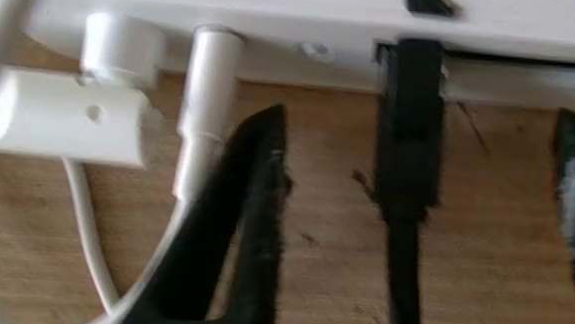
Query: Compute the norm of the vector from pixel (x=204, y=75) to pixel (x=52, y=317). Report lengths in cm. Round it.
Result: Straight line: 6 cm.
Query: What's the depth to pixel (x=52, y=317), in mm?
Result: It's roughly 129 mm from the lens.
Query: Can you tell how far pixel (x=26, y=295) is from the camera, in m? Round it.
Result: I'd say 0.13 m.
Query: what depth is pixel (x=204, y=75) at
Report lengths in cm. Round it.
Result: 11 cm from the camera.
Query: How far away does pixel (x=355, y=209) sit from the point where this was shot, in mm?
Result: I'd estimate 128 mm.
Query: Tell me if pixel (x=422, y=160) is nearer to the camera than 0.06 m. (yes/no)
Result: No.
